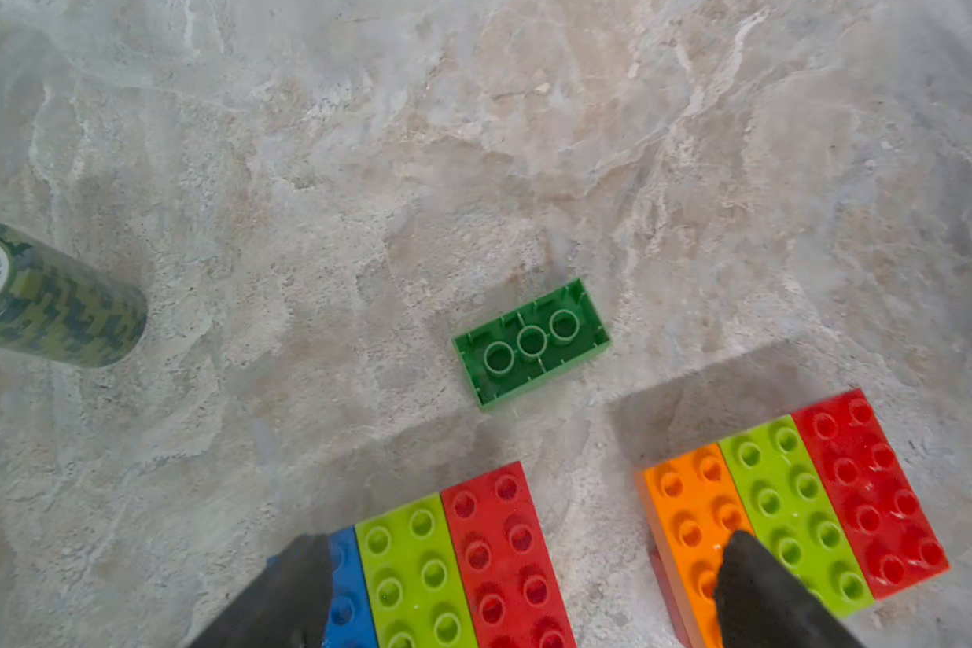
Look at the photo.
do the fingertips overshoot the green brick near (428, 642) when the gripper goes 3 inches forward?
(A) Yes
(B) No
(A)
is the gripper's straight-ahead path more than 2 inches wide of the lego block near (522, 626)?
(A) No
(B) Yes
(B)
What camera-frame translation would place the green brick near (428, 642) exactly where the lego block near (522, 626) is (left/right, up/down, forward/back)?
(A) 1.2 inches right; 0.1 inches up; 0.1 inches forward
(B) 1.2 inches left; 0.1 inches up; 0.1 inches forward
(A)
